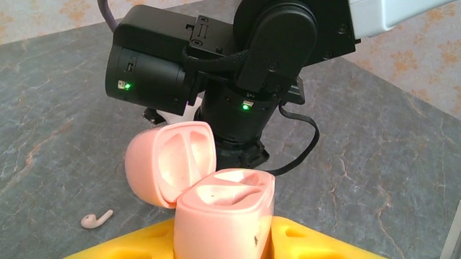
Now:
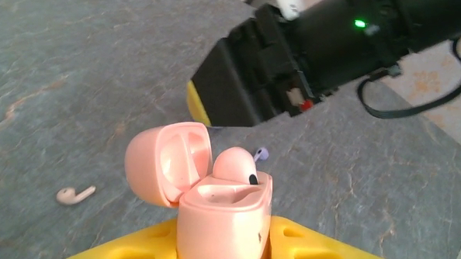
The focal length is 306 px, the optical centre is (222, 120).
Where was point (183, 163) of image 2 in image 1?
moved
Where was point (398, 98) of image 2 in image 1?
[381, 82]
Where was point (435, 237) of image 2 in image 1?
[431, 202]
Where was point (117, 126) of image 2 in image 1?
[123, 154]
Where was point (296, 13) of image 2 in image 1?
moved
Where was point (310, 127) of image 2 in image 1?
[299, 123]
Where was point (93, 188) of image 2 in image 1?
[111, 211]
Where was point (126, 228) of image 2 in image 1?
hidden
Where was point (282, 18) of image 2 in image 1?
moved
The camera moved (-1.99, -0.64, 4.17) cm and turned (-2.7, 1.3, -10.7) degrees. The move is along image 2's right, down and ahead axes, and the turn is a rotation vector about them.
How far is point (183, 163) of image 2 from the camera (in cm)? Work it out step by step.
Same point in image 1: it moved, so can't triangulate
Depth ~ 8.5 cm
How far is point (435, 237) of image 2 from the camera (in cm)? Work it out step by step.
Same point in image 1: (431, 202)
Lens distortion: small
With the camera's turn undone = (431, 202) rotated by (2.7, -1.3, 10.7) degrees = (401, 221)
Disparity in x = 401 - 435 = -34 px
Pixels from centre = 401 - 222 = 179 px
Depth = (focal length * move right - pixels from centre * move ahead) / disparity = (306 * (-1.99) - 179 * 4.17) / (-34) = (-608.94 - 746.43) / (-34) = -1355.37 / (-34) = 39.9 cm
